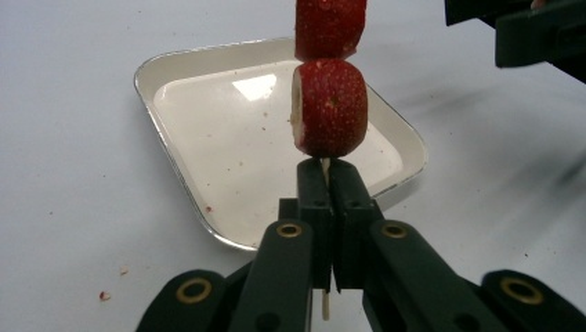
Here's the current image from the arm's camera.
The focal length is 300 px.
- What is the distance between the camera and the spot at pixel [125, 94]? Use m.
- The camera is 0.192 m from the spot at pixel [125, 94].
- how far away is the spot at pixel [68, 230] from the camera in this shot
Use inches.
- Looks like 5.3 in.
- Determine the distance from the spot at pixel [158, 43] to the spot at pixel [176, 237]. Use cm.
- Roughly 16.5 cm.
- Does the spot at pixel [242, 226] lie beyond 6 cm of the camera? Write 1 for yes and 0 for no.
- 1
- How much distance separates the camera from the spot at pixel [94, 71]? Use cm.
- It's about 19.9 cm away.
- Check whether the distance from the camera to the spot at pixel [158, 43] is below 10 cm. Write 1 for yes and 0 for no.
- 0
